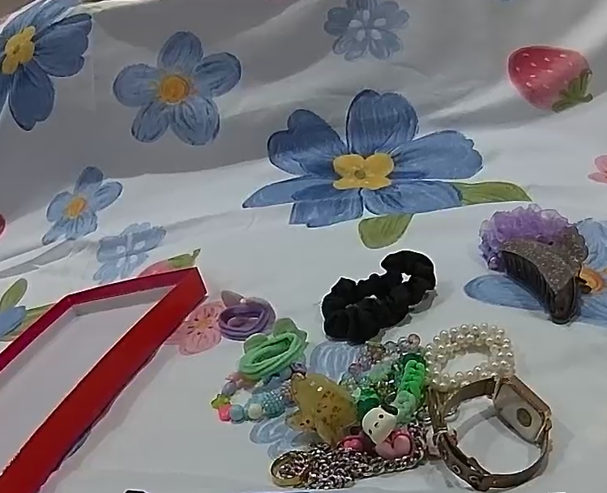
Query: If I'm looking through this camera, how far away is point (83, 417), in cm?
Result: About 31.6 cm.
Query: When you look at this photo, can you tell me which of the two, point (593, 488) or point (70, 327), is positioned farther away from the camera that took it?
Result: Point (70, 327).
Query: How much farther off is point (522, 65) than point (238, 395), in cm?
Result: About 28.2 cm.
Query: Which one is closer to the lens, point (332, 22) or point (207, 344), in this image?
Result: Point (207, 344).
